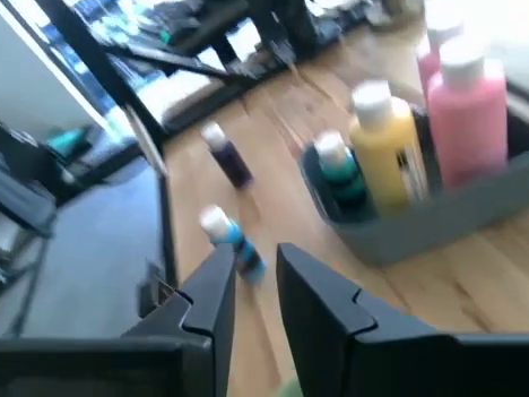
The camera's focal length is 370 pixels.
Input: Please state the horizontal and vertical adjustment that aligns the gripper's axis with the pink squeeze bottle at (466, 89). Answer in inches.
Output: 6.3 inches to the right / 1.3 inches up
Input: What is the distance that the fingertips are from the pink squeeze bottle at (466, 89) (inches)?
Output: 9.4 inches
